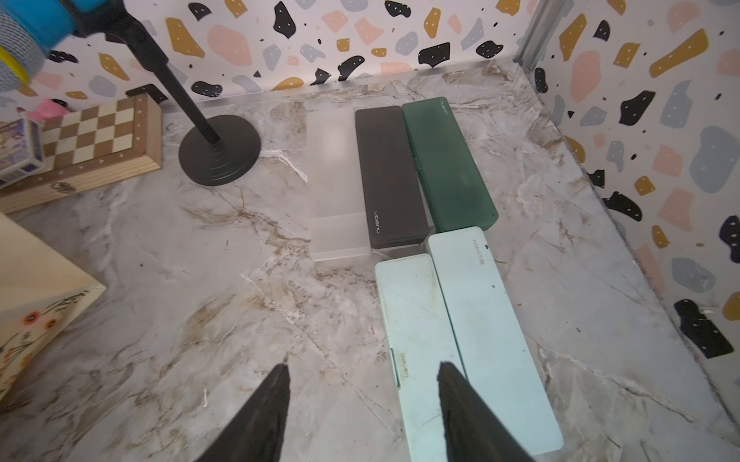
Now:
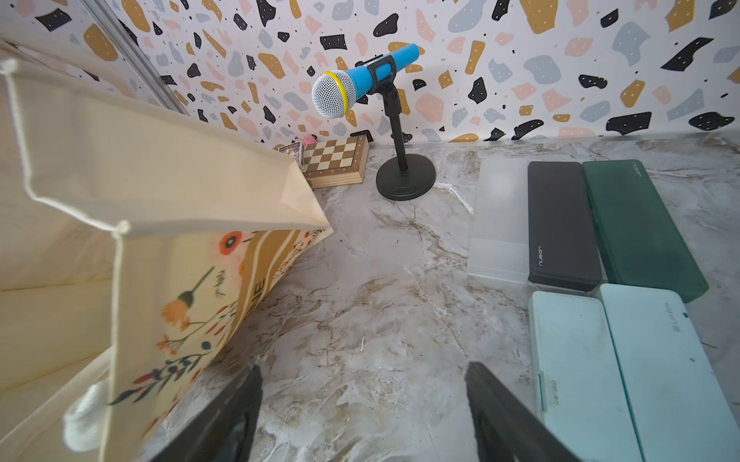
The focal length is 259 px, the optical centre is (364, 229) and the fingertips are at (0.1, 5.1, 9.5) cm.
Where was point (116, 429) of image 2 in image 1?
out of view
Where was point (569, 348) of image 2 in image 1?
[411, 313]
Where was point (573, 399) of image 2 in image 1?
[418, 366]
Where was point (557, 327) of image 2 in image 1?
[399, 295]
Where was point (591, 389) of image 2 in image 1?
[431, 347]
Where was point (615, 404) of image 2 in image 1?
[449, 354]
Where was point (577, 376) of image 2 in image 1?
[419, 339]
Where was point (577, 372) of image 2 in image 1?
[419, 336]
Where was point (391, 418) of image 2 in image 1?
out of view
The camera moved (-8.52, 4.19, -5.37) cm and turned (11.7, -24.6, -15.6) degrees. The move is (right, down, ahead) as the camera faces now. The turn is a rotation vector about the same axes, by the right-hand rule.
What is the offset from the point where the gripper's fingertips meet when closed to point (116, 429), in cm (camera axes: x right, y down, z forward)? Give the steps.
In image 1: out of view, so can't triangulate
Depth ≈ 15.1 cm
Right of the camera ≈ -14.5 cm
Down from the camera ≈ 10.9 cm
From the fingertips = (right, down, depth) - fingertips = (-14.5, 10.9, 15.1) - (0.1, 5.1, 9.5) = (-14.6, 5.8, 5.6) cm
Would closing now pinch that exact spot? no
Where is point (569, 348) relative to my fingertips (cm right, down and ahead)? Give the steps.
In image 1: (411, 313)
Lens distortion: small
Corrected for the turn = (411, 313) rotated by (-11.7, 24.6, 15.6) degrees = (513, 431)
Parallax in y = 431 - 348 = 83 px
Pixels from centre = 431 - 229 = 202 px
Depth = (focal length * move down - pixels from centre * move ahead) / parallax = (259 * 4.19 - 202 * (-5.37)) / 83 = (1085.21 - (-1084.74)) / 83 = 2169.95 / 83 = 26.1 cm
Right of the camera ≈ 20.7 cm
Down from the camera ≈ 11.2 cm
From the fingertips = (right, down, depth) - fingertips = (20.7, 11.2, 26.1) - (0.1, 5.1, 9.5) = (20.6, 6.1, 16.6) cm
Would closing now pinch that exact spot? no
